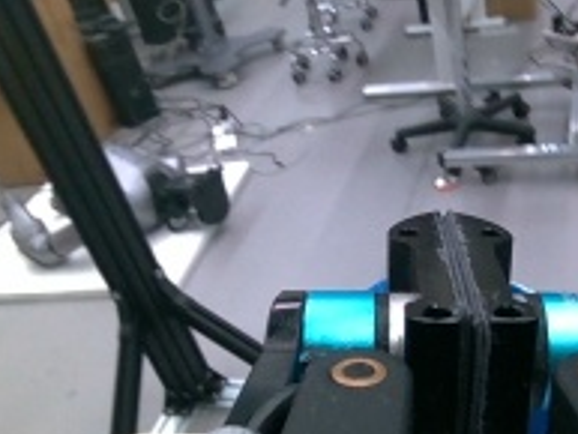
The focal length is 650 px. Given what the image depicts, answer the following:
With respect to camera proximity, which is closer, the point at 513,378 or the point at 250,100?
the point at 513,378

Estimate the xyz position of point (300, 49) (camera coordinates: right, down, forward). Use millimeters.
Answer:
(73, -849, 3348)

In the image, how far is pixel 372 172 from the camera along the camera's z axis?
2211mm

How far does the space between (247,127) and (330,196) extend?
81.6cm

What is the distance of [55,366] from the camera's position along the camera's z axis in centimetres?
179.3

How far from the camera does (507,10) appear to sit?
311.0cm

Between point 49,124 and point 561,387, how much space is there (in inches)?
46.68

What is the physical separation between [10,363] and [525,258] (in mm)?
1406

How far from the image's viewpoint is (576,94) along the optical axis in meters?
2.123

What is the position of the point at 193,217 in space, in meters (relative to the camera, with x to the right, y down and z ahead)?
(-0.299, 0.002, 2.162)

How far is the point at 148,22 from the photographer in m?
3.745

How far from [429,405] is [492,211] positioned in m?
1.840

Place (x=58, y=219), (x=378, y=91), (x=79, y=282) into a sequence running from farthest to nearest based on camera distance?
(x=378, y=91), (x=58, y=219), (x=79, y=282)

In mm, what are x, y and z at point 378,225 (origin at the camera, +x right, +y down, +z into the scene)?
(271, 27, 1917)

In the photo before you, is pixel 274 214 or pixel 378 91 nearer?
pixel 274 214

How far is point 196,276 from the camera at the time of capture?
1949mm

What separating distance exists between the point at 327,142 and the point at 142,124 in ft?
3.525

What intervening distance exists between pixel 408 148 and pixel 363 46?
3.879 ft

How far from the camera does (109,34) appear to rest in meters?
3.076

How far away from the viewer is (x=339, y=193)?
2.150 metres

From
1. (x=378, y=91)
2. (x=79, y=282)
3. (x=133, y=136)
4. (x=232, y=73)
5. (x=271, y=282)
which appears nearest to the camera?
(x=271, y=282)

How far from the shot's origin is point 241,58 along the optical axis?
3533 mm

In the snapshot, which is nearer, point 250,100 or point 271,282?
point 271,282
